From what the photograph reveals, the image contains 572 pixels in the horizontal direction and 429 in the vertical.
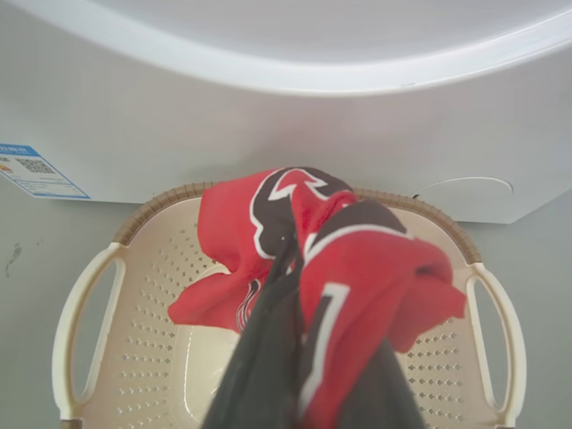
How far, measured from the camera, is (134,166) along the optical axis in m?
0.328

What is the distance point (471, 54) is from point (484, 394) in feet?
0.786

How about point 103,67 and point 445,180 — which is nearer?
point 103,67

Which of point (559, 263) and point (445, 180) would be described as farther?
point (559, 263)

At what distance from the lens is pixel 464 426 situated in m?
0.235

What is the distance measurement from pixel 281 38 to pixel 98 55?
0.113 m

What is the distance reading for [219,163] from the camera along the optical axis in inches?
12.18

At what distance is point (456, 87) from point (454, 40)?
2.8 cm

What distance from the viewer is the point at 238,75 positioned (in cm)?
21.7

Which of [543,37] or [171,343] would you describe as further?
[171,343]

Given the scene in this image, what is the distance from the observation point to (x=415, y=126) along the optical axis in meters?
0.239

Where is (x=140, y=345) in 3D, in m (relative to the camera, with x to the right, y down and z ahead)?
(-0.127, 0.114, 0.297)

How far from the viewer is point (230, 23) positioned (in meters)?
0.199

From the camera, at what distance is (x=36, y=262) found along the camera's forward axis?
0.415m

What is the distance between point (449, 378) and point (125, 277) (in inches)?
11.12

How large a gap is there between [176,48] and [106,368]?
0.230 meters

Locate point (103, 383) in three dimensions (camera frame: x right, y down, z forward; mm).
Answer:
(-131, 121, 244)

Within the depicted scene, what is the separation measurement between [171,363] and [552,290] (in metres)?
0.478

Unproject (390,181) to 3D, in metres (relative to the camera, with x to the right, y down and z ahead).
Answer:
(0.103, -0.033, 0.315)

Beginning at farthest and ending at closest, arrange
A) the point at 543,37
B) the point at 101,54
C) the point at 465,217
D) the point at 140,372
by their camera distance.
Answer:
the point at 465,217
the point at 140,372
the point at 101,54
the point at 543,37

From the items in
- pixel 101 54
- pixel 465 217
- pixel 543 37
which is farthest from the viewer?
pixel 465 217

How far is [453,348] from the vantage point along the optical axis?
271 millimetres

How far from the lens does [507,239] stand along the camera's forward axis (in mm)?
423
